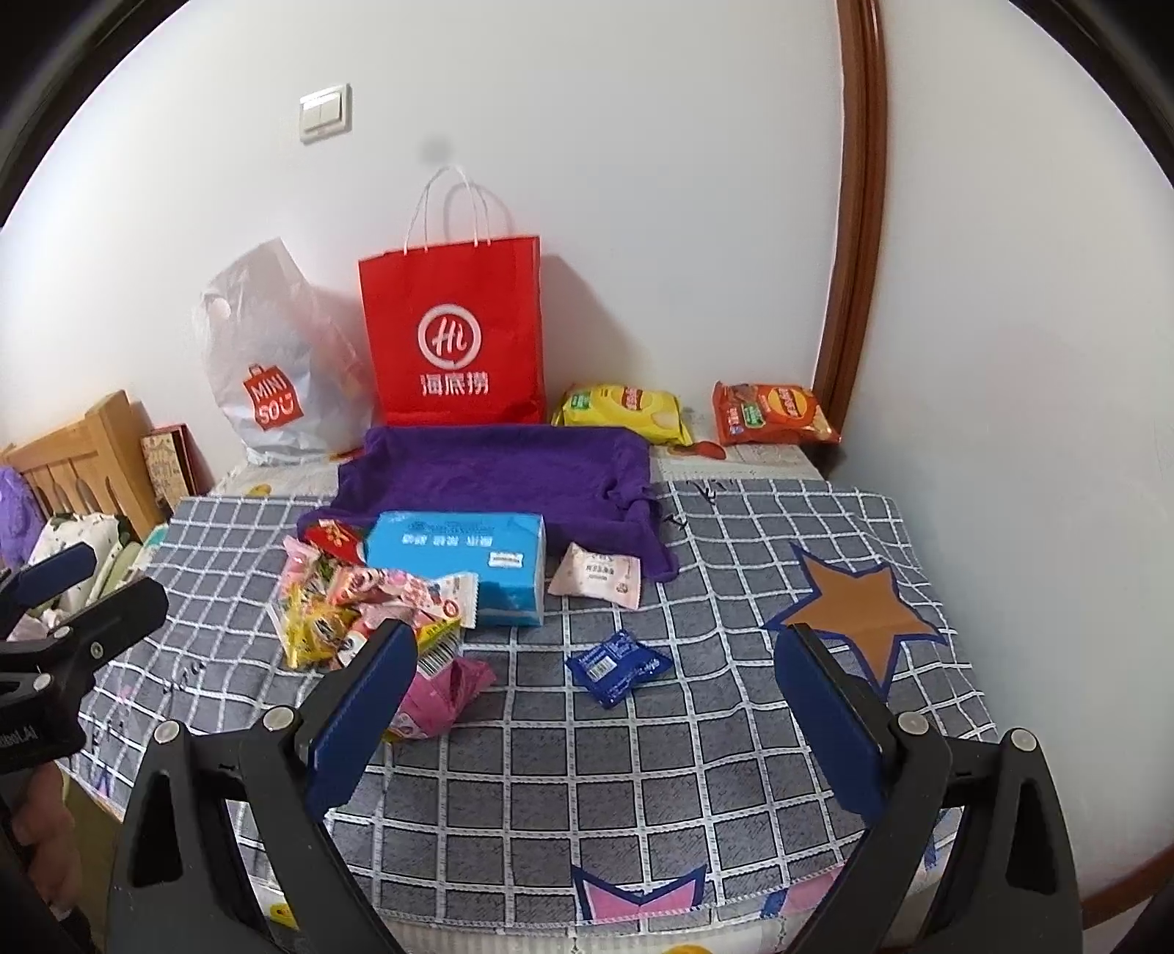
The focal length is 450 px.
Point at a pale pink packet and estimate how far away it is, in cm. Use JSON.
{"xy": [599, 577], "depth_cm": 39.0}
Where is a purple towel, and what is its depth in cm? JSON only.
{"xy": [499, 470], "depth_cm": 54.8}
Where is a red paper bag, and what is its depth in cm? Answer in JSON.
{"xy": [456, 338], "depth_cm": 53.0}
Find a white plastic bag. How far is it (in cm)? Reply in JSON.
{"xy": [279, 366], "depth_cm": 47.4}
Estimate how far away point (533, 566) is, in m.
0.343
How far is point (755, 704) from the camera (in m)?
0.290
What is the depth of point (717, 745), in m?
0.269
